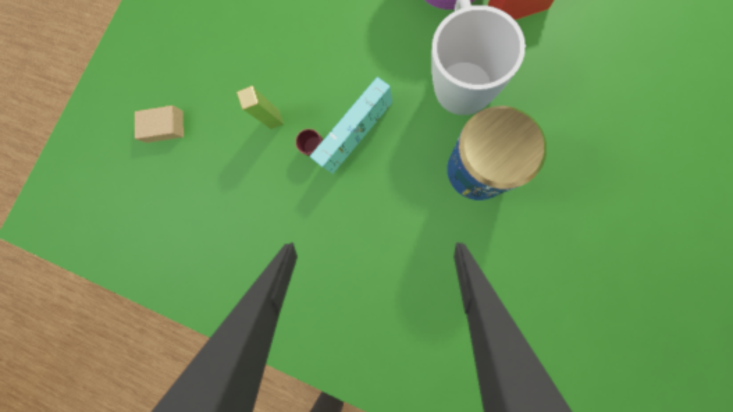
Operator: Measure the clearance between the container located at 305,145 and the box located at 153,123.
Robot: 0.17 m
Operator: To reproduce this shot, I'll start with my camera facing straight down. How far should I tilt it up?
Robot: 10°
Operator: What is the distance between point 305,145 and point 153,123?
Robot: 0.20 m
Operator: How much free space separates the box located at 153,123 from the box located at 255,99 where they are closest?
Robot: 0.12 m
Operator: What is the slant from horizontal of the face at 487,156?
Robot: 0°
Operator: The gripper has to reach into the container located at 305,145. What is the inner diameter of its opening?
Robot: 0.03 m
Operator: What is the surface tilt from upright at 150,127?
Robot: 89°
